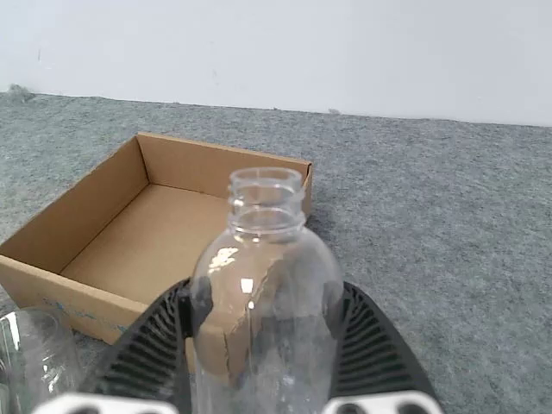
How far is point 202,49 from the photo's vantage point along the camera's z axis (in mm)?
433

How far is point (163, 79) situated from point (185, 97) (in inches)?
1.24

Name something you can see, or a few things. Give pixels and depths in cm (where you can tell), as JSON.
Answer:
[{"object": "clear open-necked bottle", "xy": [260, 297]}, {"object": "white wall", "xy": [345, 52], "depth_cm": 40.5}, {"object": "cardboard box", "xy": [156, 234], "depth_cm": 30.6}]

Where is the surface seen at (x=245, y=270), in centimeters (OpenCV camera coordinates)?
(-1.1, 1.8, 10.9)

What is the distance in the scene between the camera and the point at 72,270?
0.916ft

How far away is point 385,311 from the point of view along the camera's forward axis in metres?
0.249

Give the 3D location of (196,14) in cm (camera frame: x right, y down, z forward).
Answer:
(-9.2, -20.2, 40.9)

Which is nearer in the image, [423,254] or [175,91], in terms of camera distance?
[423,254]

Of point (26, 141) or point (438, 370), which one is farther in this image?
point (26, 141)

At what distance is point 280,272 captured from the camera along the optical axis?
10.8 centimetres

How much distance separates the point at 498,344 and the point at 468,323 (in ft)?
0.062

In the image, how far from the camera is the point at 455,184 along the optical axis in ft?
1.127

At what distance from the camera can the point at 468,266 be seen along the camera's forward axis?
0.275 m

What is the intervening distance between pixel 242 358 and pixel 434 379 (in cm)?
15.3

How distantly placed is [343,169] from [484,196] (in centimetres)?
12.1

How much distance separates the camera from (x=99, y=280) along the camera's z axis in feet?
0.893

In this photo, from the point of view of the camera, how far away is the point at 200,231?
1.007 ft

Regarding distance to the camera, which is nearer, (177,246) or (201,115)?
(177,246)
